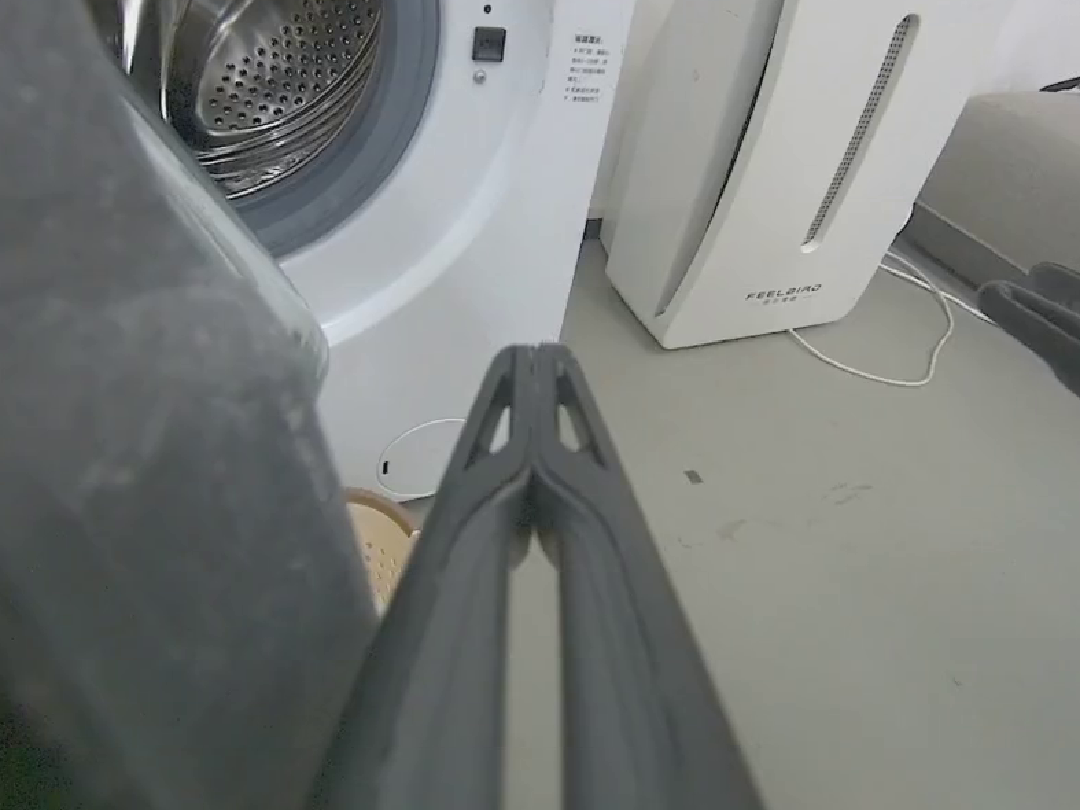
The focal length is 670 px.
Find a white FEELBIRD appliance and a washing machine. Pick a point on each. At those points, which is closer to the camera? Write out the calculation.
White FEELBIRD appliance: pixel (815, 96), depth ≈ 76.7 cm
Washing machine: pixel (500, 231), depth ≈ 51.8 cm
Depths: 51.8 < 76.7
Closer to the camera: washing machine
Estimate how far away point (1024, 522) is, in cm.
83.2
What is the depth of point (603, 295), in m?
1.09
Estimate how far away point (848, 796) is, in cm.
54.8
